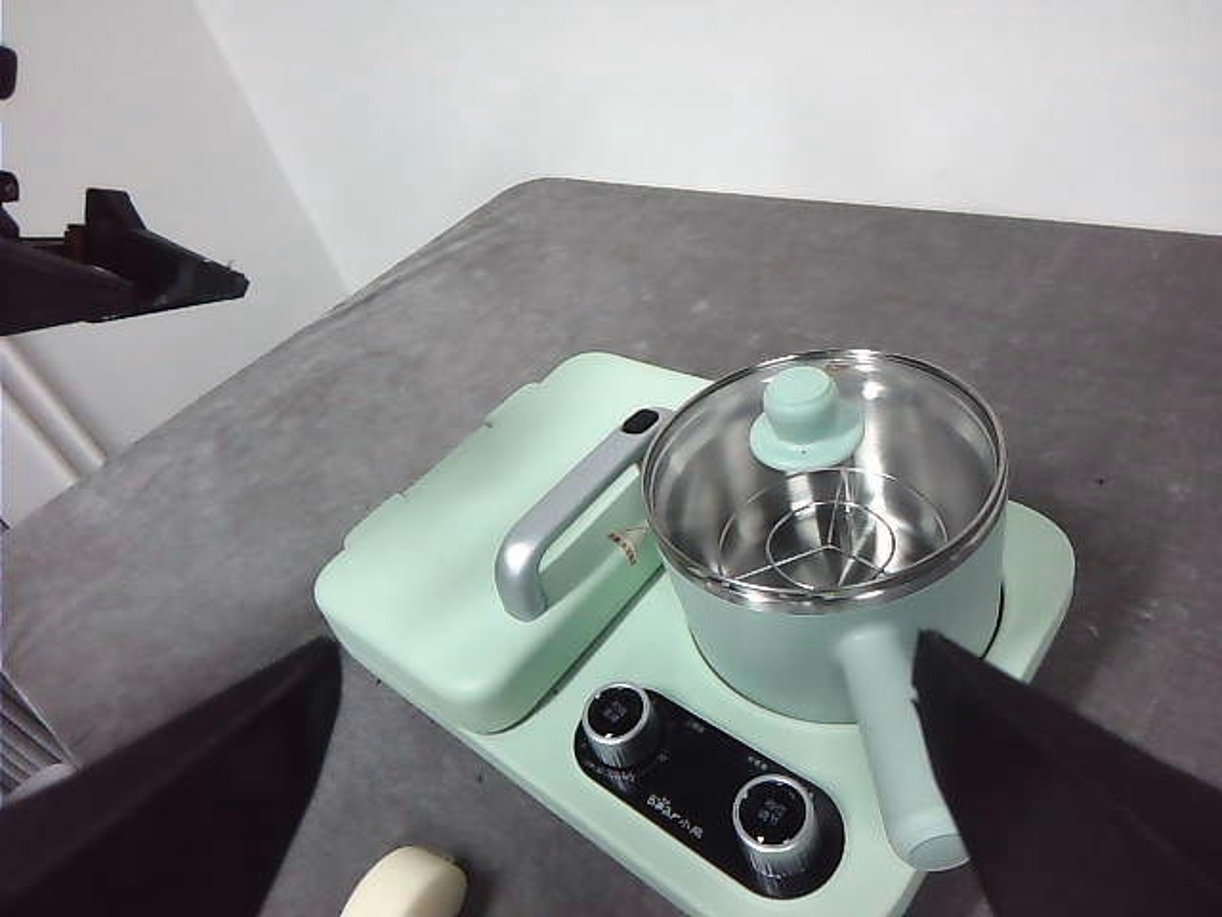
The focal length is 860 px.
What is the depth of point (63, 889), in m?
0.07
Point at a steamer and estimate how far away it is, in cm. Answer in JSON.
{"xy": [831, 518], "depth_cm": 39.8}
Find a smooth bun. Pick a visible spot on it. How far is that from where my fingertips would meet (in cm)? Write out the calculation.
Where the fingertips would meet: pixel (633, 662), depth ≈ 12.3 cm
Smooth bun: pixel (411, 885), depth ≈ 39.9 cm
Ahead = object depth − fingertip depth = 39.9 − 12.3 = 27.6 cm
Right of the fingertips ≈ -10.0 cm
Down from the fingertips ≈ 16.8 cm
Straight-line distance = √(ahead² + right² + down²) = √(27.6² + (-10.0)² + 16.8²) = 33.8 cm
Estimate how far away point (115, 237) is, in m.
0.37
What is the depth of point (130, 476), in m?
0.80
